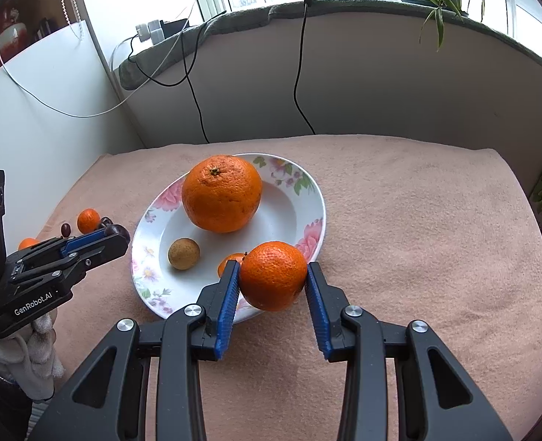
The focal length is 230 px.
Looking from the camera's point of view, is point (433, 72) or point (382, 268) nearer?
point (382, 268)

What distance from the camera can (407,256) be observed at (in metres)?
0.156

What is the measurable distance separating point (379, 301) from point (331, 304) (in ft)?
0.271

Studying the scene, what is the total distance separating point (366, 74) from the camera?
11.69 inches

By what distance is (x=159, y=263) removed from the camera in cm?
18.5

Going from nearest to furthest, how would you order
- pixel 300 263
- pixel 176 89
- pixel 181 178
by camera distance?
pixel 300 263 < pixel 181 178 < pixel 176 89

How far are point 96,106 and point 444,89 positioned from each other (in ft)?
2.531

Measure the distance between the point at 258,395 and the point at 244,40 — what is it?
463 mm

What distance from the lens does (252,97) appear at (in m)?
0.385

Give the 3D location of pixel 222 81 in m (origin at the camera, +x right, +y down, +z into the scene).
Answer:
(-0.094, -0.265, 0.371)

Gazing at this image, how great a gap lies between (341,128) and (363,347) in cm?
40.7

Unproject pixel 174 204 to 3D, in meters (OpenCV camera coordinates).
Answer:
(-0.102, -0.016, 0.224)

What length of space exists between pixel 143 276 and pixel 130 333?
0.397ft

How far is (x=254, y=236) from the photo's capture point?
0.650ft

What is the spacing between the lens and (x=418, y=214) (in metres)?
0.177

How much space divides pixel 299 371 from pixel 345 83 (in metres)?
0.399

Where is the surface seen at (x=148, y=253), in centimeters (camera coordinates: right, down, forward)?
(-11.2, 3.1, 18.6)

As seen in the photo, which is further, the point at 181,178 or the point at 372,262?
the point at 181,178

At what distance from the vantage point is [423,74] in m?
0.260

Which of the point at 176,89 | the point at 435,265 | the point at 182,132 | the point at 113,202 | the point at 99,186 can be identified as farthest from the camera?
the point at 182,132

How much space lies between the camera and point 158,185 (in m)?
0.291

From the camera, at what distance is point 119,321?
0.064m

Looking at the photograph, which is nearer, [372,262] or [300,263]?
[300,263]
